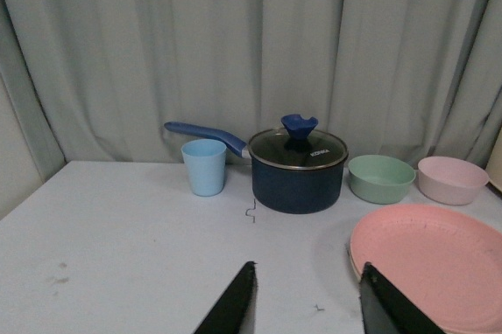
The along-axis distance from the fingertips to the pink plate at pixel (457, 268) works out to 27 centimeters.
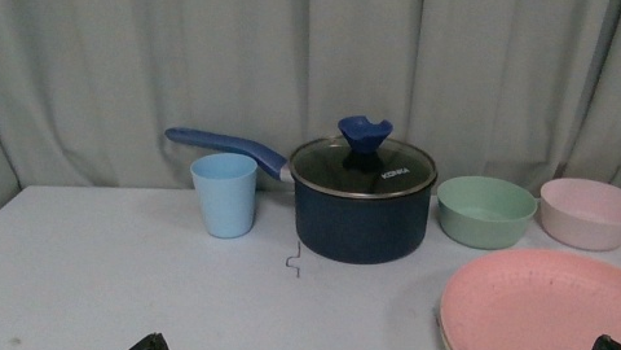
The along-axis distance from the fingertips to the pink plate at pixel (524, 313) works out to 32 centimeters.
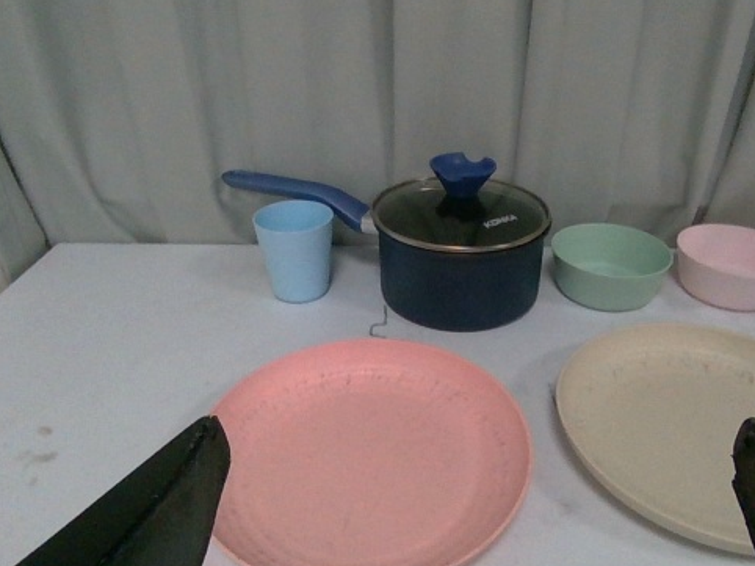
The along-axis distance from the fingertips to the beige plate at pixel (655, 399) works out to 31 centimeters.
